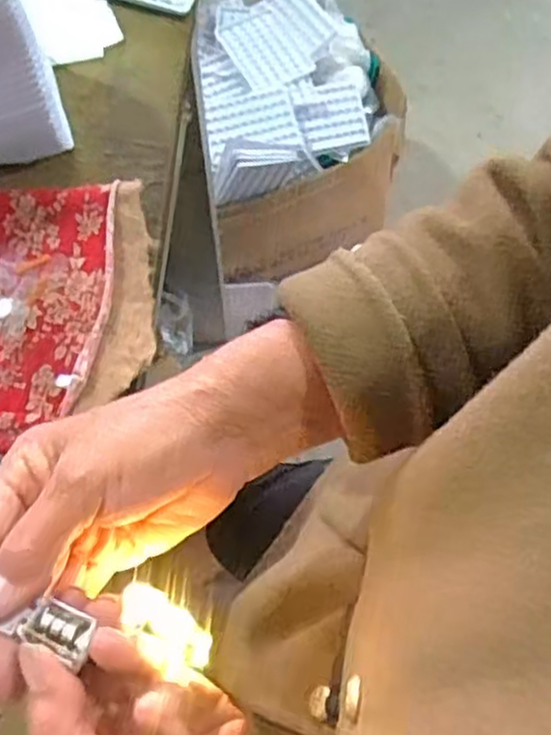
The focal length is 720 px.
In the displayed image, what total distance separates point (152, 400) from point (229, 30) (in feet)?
2.74

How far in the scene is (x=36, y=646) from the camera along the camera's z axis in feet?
0.84

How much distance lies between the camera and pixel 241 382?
11.58 inches

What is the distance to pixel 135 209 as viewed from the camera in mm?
435

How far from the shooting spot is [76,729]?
0.25 metres

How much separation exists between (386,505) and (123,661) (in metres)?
0.12

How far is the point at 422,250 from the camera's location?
0.32 m

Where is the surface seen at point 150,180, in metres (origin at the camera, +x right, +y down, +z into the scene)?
(-0.082, -0.122, 0.463)

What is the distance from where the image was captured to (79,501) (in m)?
0.26

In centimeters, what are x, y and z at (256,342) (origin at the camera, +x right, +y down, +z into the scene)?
(-0.8, -1.1, 30.4)

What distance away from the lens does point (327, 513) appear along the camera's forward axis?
43.0 centimetres

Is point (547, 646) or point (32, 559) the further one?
point (32, 559)

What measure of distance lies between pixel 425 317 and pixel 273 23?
0.82m

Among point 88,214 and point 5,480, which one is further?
point 88,214

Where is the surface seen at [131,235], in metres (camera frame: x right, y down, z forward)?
(-0.088, -0.081, 0.432)

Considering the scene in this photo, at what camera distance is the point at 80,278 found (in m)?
0.42

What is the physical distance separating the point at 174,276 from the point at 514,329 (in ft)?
2.29

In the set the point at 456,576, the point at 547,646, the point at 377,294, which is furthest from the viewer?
the point at 377,294

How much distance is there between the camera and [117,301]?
41.7 centimetres

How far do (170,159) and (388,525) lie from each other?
0.30 m

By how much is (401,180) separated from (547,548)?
49.24 inches

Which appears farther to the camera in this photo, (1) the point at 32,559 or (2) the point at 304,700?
(2) the point at 304,700

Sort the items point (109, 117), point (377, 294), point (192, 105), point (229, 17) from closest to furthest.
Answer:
point (377, 294)
point (109, 117)
point (192, 105)
point (229, 17)
